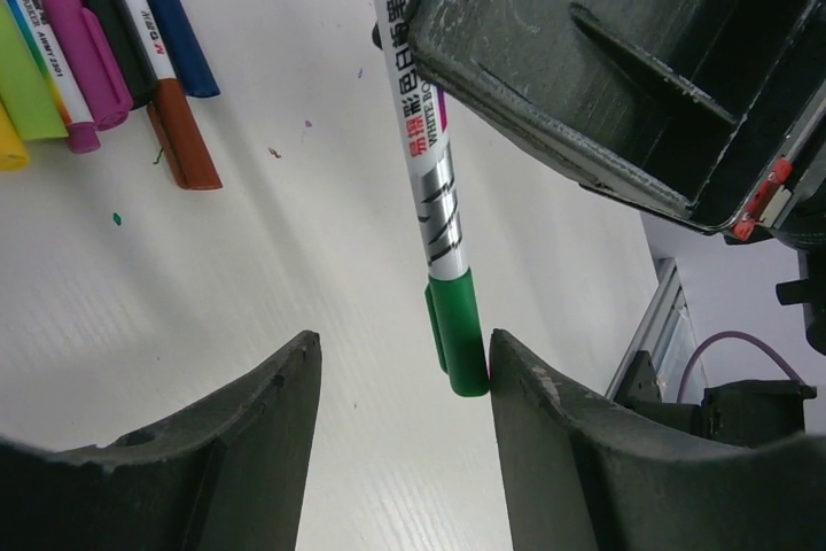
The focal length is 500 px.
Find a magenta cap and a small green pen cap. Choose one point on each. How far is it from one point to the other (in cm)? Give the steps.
Magenta cap: pixel (76, 28), depth ≈ 15.8 cm
Small green pen cap: pixel (451, 301), depth ≈ 12.3 cm
Difference across the image ≈ 14.6 cm
Depth difference = 15.8 - 12.3 = 3.5 cm
Straight-line distance = √(difference across the image² + depth difference²) = √(14.6² + 3.5²) = 15.0 cm
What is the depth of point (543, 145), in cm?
11.4
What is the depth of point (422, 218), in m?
0.112
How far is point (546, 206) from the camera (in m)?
0.409
